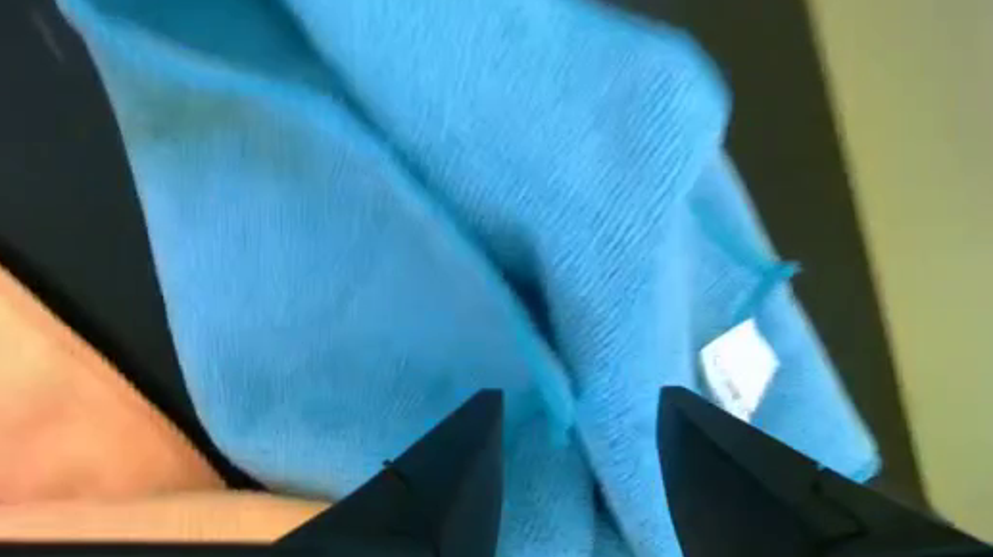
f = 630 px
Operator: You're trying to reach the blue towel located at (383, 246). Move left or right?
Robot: I'd say left.
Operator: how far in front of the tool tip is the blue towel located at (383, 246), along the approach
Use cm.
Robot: 3.9 centimeters ahead.
